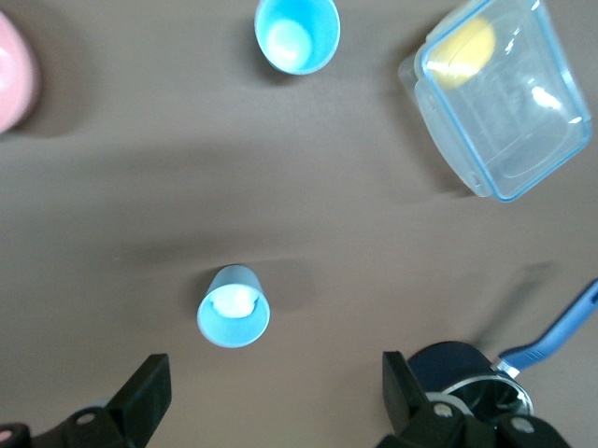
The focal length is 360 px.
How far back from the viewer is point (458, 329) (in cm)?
54.1

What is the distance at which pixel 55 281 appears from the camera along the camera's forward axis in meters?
0.43

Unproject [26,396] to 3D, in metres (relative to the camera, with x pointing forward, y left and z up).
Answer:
(0.463, 0.355, -0.221)

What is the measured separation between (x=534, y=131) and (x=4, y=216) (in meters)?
0.62

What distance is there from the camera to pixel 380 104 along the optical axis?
0.43m

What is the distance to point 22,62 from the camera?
0.34m

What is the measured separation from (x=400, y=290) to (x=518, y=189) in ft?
0.65

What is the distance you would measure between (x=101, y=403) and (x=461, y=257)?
529 mm

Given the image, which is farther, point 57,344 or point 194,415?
point 194,415

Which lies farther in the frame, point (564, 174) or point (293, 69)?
point (564, 174)

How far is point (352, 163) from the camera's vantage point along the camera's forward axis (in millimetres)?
444

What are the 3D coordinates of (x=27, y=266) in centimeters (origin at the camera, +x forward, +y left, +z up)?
(42.0, 32.1, -4.8)

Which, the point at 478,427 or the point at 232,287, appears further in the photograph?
the point at 232,287

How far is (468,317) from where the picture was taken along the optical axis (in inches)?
21.16

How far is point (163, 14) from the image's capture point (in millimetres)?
369

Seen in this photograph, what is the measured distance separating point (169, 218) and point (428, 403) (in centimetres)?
38.0

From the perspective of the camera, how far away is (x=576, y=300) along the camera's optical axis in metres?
0.44

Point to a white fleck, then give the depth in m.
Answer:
(234, 306), 0.441 m
